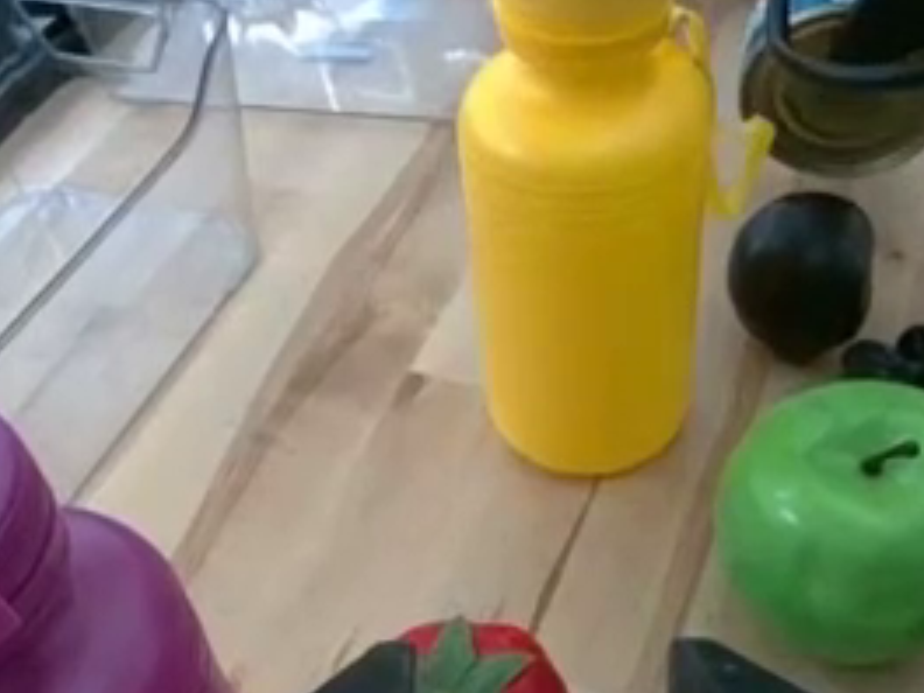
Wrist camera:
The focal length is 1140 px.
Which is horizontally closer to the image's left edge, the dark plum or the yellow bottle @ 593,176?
the yellow bottle
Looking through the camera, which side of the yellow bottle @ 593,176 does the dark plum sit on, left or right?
right
